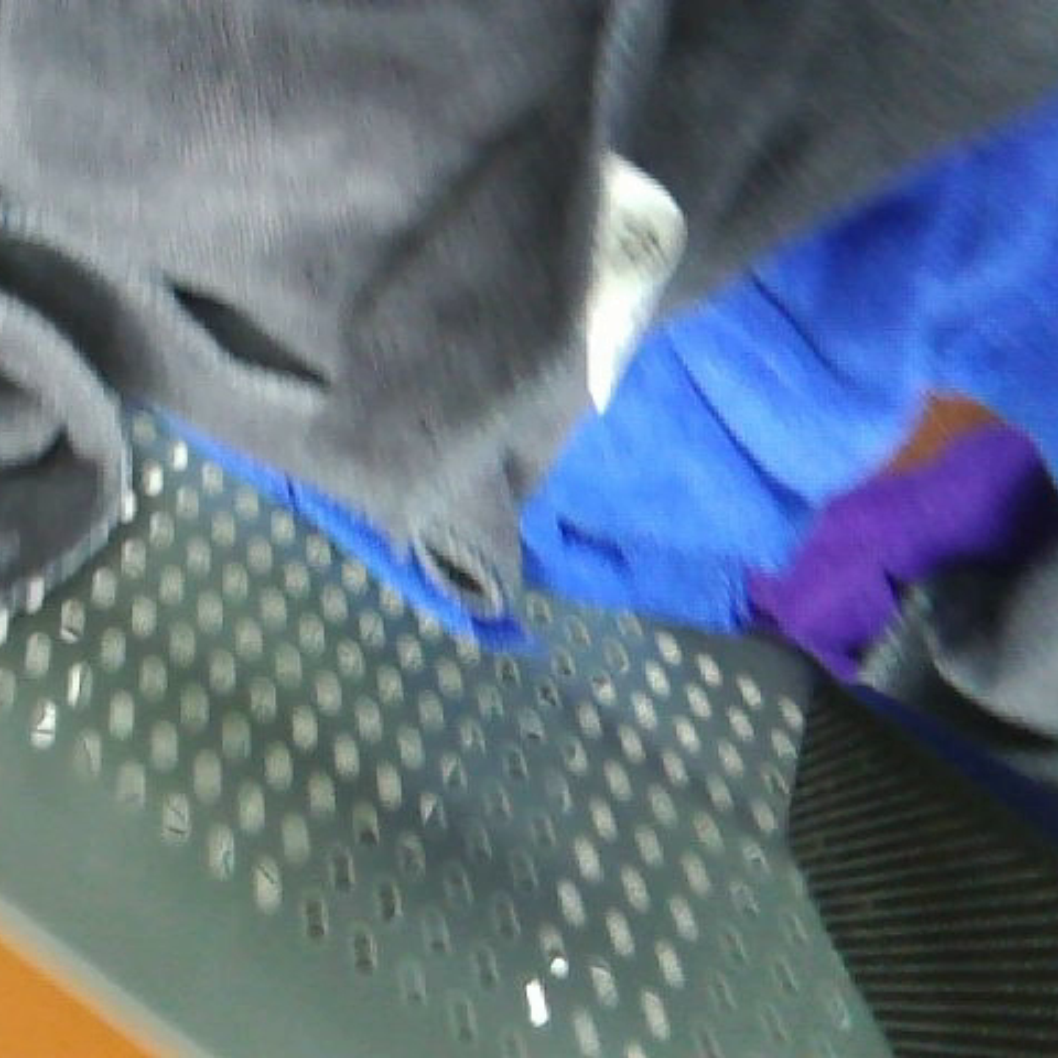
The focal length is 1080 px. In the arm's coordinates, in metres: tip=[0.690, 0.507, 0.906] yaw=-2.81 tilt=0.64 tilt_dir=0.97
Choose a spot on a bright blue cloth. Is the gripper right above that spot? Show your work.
Bright blue cloth: pixel (770, 441)
Where the gripper would land: (668, 332)
Error right in the image ≈ 0.022 m
Error up in the image ≈ -0.018 m
Image right, in the arm's axes = (cos(yaw), sin(yaw)) = (cos(-2.81), sin(-2.81)) = (-0.946, -0.326)
Image up, in the arm's axes = (-sin(yaw), cos(yaw)) = (0.326, -0.946)
Move = error right * image right + error up * image up = 0.022 * (-0.946, -0.326) + (-0.018) * (0.326, -0.946) = (-0.027, 0.010) m
Target = tip + move = (0.690, 0.507) + (-0.027, 0.010) = (0.663, 0.517) m
Distance to move = sqrt((-0.027)^2 + 0.010^2) = 0.029 m
Lined up (within 0.02 m)? 0.029 >= 0.02, so no
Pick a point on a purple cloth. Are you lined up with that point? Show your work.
Purple cloth: pixel (902, 541)
Where the gripper would land: (668, 332)
Error right in the image ≈ 0.051 m
Error up in the image ≈ -0.055 m
Image right, in the arm's axes = (cos(yaw), sin(yaw)) = (cos(-2.81), sin(-2.81)) = (-0.946, -0.326)
Image up, in the arm's axes = (-sin(yaw), cos(yaw)) = (0.326, -0.946)
Move = error right * image right + error up * image up = 0.051 * (-0.946, -0.326) + (-0.055) * (0.326, -0.946) = (-0.066, 0.035) m
Target = tip + move = (0.690, 0.507) + (-0.066, 0.035) = (0.624, 0.542) m
Distance to move = sqrt((-0.066)^2 + 0.035^2) = 0.075 m
Lined up (within 0.02 m)? 0.075 >= 0.02, so no
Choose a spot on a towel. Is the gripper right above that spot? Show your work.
Towel: pixel (221, 245)
Where the gripper would land: (668, 332)
Error right in the image ≈ -0.078 m
Error up in the image ≈ 0.003 m
Image right, in the arm's axes = (cos(yaw), sin(yaw)) = (cos(-2.81), sin(-2.81)) = (-0.946, -0.326)
Image up, in the arm's axes = (-sin(yaw), cos(yaw)) = (0.326, -0.946)
Move = error right * image right + error up * image up = -0.078 * (-0.946, -0.326) + 0.003 * (0.326, -0.946) = (0.075, 0.023) m
Target = tip + move = (0.690, 0.507) + (0.075, 0.023) = (0.765, 0.530) m
Distance to move = sqrt(0.075^2 + 0.023^2) = 0.078 m
Lined up (within 0.02 m)? 0.078 >= 0.02, so no
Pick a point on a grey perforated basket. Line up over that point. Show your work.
Grey perforated basket: pixel (395, 772)
Where the gripper would land: (668, 332)
Error right in the image ≈ -0.021 m
Error up in the image ≈ -0.087 m
Image right, in the arm's axes = (cos(yaw), sin(yaw)) = (cos(-2.81), sin(-2.81)) = (-0.946, -0.326)
Image up, in the arm's axes = (-sin(yaw), cos(yaw)) = (0.326, -0.946)
Move = error right * image right + error up * image up = -0.021 * (-0.946, -0.326) + (-0.087) * (0.326, -0.946) = (-0.008, 0.089) m
Target = tip + move = (0.690, 0.507) + (-0.008, 0.089) = (0.682, 0.596) m
Distance to move = sqrt((-0.008)^2 + 0.089^2) = 0.089 m
Lined up to begin with (within 0.02 m)? 0.089 >= 0.02, so no
